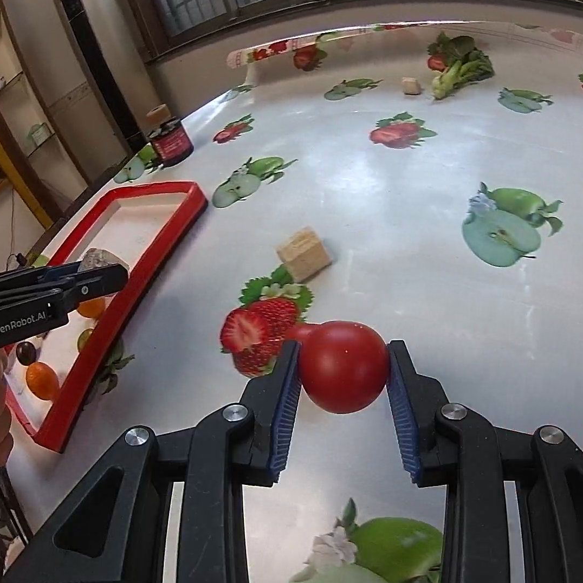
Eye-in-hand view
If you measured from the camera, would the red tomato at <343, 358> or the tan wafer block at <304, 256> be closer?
the red tomato

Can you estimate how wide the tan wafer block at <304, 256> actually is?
around 3.0 centimeters

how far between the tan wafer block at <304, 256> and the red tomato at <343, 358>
around 13.1 centimeters

